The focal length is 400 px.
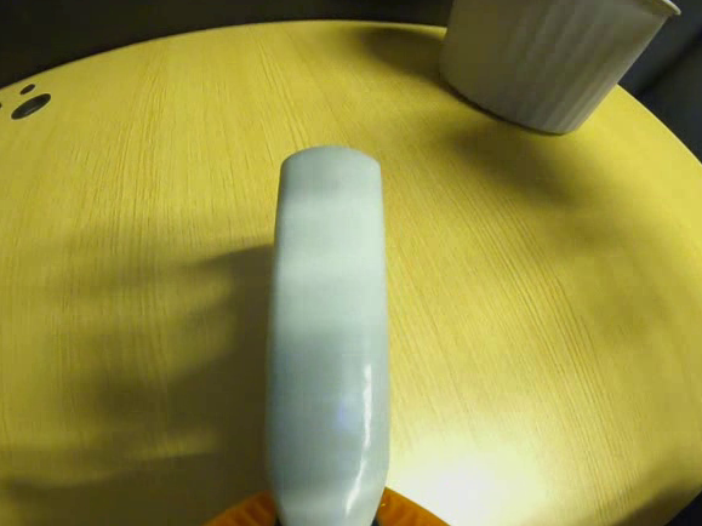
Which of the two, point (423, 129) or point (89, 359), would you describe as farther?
point (423, 129)

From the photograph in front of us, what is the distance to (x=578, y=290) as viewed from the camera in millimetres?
206

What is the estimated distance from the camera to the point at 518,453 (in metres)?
0.152

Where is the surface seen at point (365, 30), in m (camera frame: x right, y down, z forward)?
(0.020, -0.268, 0.327)

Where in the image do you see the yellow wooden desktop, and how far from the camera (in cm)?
(540,330), 18.7 cm

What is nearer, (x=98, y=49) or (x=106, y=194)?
(x=106, y=194)

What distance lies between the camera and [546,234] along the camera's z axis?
0.726ft

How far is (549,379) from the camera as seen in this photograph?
17.4 cm

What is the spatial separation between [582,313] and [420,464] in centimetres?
13.7

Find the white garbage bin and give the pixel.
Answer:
[546,33]

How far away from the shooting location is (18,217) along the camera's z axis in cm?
16.5

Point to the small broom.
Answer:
(329, 330)

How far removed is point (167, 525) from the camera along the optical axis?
112 millimetres

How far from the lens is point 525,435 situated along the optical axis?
15.7cm

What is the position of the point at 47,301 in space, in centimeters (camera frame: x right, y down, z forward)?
(-14.7, 1.6, 14.6)

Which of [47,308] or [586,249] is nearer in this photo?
[47,308]

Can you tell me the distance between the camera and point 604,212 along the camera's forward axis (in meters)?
0.248

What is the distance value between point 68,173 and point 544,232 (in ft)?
0.970

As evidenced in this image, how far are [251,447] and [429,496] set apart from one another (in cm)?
8.2

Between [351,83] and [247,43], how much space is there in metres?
0.115
